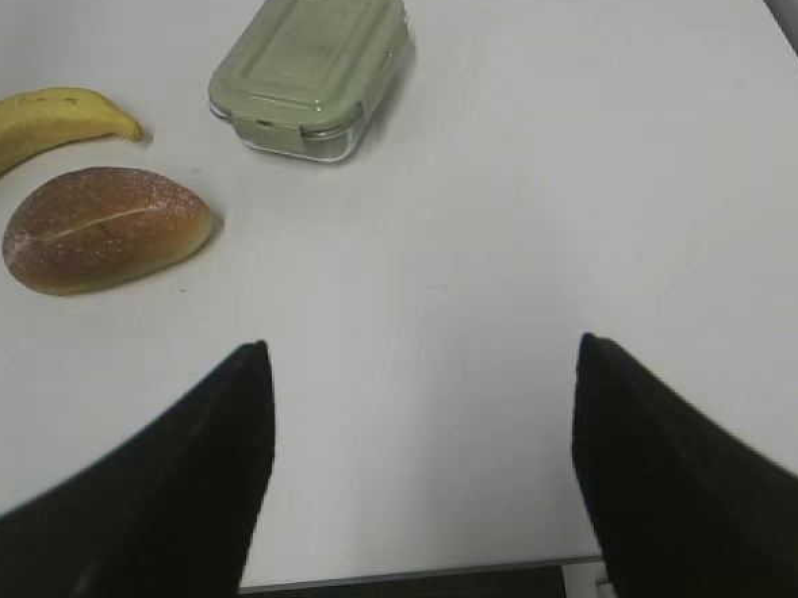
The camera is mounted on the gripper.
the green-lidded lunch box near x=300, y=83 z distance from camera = 41.4 cm.
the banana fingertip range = 43.2 cm.
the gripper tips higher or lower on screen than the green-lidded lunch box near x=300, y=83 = Lower.
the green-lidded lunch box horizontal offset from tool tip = Left 7.0 cm.
